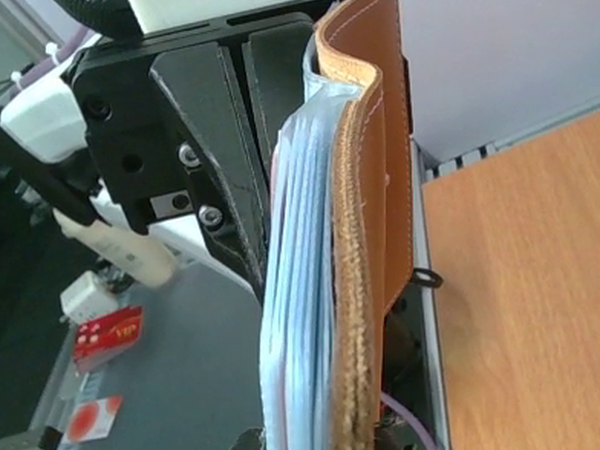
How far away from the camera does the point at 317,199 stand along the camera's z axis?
7.3 centimetres

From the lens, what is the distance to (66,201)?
518mm

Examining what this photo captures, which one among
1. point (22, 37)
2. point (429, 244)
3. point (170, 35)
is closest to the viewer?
point (170, 35)

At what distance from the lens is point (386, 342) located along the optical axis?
50.1cm

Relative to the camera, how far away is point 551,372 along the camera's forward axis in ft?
1.49

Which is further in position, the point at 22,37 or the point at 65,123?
the point at 22,37

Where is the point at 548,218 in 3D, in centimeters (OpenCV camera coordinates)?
(23.1, -0.6, 55.4)

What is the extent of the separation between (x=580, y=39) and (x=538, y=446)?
43.9 centimetres

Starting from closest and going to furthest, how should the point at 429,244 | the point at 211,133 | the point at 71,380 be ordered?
the point at 211,133 < the point at 429,244 < the point at 71,380

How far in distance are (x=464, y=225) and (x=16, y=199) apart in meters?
4.62

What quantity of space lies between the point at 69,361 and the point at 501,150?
2.135 ft

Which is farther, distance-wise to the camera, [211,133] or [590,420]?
[590,420]

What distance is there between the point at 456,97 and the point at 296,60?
1.922 feet

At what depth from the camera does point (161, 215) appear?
0.682 ft

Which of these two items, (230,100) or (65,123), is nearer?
(230,100)

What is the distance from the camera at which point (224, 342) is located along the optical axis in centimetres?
69.9

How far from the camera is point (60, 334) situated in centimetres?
281.2

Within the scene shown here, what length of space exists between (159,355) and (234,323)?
0.380 feet

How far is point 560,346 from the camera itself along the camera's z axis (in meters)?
0.46

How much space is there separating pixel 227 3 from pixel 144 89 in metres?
0.04

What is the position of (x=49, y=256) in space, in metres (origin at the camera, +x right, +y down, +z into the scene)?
(-1.452, 0.183, 3.508)

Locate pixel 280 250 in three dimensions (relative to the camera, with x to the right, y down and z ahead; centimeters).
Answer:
(-0.2, 0.3, 7.2)

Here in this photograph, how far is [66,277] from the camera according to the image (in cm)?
319.4
